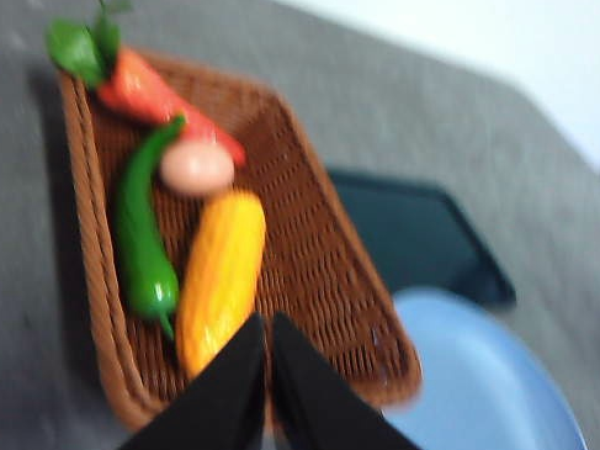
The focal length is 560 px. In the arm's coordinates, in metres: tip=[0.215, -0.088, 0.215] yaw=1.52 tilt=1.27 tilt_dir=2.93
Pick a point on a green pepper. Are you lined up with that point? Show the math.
Green pepper: pixel (142, 231)
Spot straight below the gripper: below the picture
Offset right in the picture: about -0.010 m
Offset up in the picture: about 0.170 m
Picture right, in the arm's axes = (cos(yaw), sin(yaw)) = (cos(1.52), sin(1.52)) = (0.051, 0.999)
Picture up, in the arm's axes = (-sin(yaw), cos(yaw)) = (-0.999, 0.051)
Move = offset right * picture right + offset up * picture up = -0.010 * (0.051, 0.999) + 0.170 * (-0.999, 0.051) = (-0.170, -0.001) m
Goal = tip + move = (0.215, -0.088) + (-0.170, -0.001) = (0.045, -0.089) m
Length of the move = sqrt((-0.170)^2 + (-0.001)^2) = 0.170 m
Lined up (within 0.02 m)? 0.170 >= 0.02, so no
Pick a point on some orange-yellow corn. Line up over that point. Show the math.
Orange-yellow corn: pixel (218, 278)
Spot straight below the gripper: below the picture
Offset right in the picture: about 0.039 m
Offset up in the picture: about 0.146 m
Picture right, in the arm's axes = (cos(yaw), sin(yaw)) = (cos(1.52), sin(1.52)) = (0.051, 0.999)
Picture up, in the arm's axes = (-sin(yaw), cos(yaw)) = (-0.999, 0.051)
Move = offset right * picture right + offset up * picture up = 0.039 * (0.051, 0.999) + 0.146 * (-0.999, 0.051) = (-0.144, 0.046) m
Goal = tip + move = (0.215, -0.088) + (-0.144, 0.046) = (0.071, -0.042) m
Length of the move = sqrt((-0.144)^2 + 0.046^2) = 0.151 m
Lined up to begin with (within 0.02 m)? 0.151 >= 0.02, so no
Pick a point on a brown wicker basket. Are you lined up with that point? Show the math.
Brown wicker basket: pixel (320, 254)
Spot straight below the gripper: below the picture
Offset right in the picture: about 0.121 m
Offset up in the picture: about 0.209 m
Picture right, in the arm's axes = (cos(yaw), sin(yaw)) = (cos(1.52), sin(1.52)) = (0.051, 0.999)
Picture up, in the arm's axes = (-sin(yaw), cos(yaw)) = (-0.999, 0.051)
Move = offset right * picture right + offset up * picture up = 0.121 * (0.051, 0.999) + 0.209 * (-0.999, 0.051) = (-0.203, 0.132) m
Goal = tip + move = (0.215, -0.088) + (-0.203, 0.132) = (0.012, 0.044) m
Length of the move = sqrt((-0.203)^2 + 0.132^2) = 0.242 m
Lined up (within 0.02 m)? 0.242 >= 0.02, so no
